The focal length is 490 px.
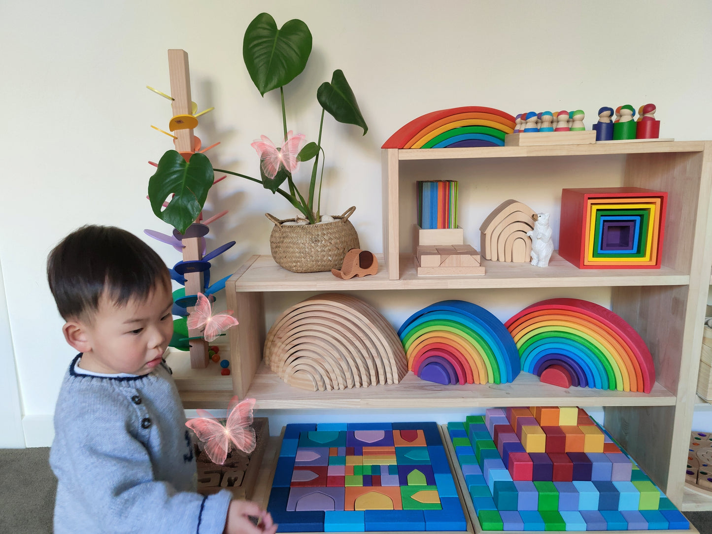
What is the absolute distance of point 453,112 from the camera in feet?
3.66

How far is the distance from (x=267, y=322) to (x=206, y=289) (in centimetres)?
29

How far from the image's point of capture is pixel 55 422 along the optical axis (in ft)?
2.80

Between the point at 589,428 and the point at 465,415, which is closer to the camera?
the point at 589,428

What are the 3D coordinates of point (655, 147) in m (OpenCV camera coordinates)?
(0.66, -0.26, 1.09)

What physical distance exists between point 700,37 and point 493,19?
1.81ft

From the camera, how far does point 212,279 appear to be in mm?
1494

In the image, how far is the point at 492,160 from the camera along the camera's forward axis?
1.42 meters

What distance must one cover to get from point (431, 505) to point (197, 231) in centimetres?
89

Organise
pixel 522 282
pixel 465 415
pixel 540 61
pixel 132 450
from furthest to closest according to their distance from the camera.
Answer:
1. pixel 465 415
2. pixel 540 61
3. pixel 522 282
4. pixel 132 450

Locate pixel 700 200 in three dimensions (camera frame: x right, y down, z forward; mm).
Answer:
(768, -149, 1102)

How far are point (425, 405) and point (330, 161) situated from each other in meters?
0.72

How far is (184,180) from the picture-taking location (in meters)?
1.04

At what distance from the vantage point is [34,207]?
57.4 inches

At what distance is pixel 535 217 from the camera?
126 centimetres

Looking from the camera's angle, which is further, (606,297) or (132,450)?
(606,297)

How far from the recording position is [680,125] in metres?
1.37

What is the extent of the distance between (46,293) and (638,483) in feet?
5.67

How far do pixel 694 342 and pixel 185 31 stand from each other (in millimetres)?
1520

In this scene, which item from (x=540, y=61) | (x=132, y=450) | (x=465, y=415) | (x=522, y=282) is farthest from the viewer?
(x=465, y=415)

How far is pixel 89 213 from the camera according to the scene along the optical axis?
1.46 metres

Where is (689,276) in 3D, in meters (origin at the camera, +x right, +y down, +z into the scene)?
(0.77, 0.02, 1.14)

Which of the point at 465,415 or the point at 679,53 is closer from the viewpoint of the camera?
the point at 679,53
